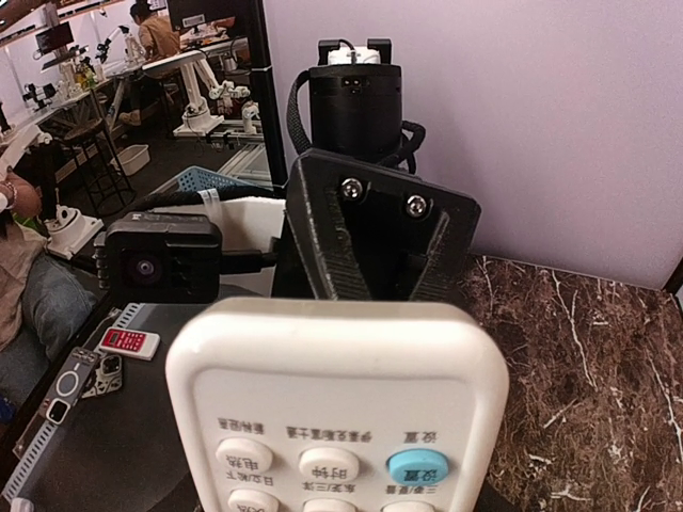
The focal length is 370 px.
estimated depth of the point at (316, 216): 102 millimeters
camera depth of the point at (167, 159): 2813 millimeters
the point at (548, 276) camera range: 684 millimeters
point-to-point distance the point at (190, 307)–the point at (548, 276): 744 millimeters
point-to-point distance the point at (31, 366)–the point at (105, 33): 3595 millimeters
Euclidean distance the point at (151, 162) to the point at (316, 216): 3227 millimeters
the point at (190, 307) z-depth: 690 millimeters
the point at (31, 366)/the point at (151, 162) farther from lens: The point at (151, 162)
